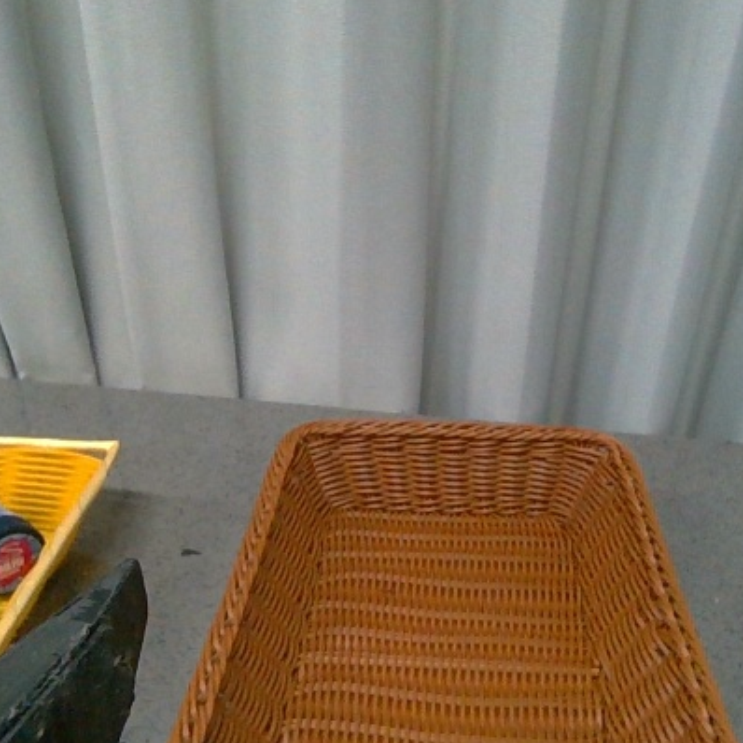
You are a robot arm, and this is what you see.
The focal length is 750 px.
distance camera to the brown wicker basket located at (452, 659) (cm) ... 42
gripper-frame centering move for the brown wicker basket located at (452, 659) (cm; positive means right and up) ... [3, -26]
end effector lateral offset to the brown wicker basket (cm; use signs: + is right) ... 3
